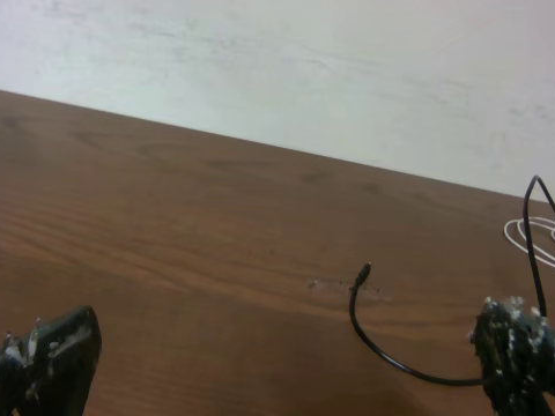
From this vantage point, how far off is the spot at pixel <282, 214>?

The spot at pixel <282, 214> sits about 17.7 inches away.

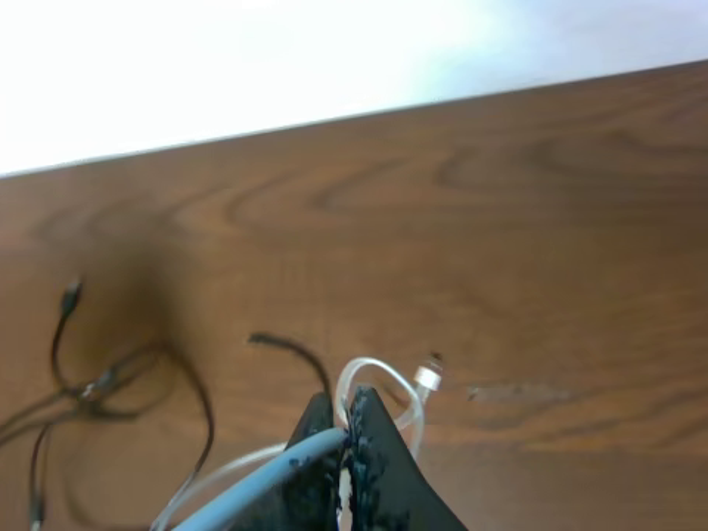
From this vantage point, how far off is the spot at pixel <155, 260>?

The spot at pixel <155, 260> sits about 21.9 inches away.

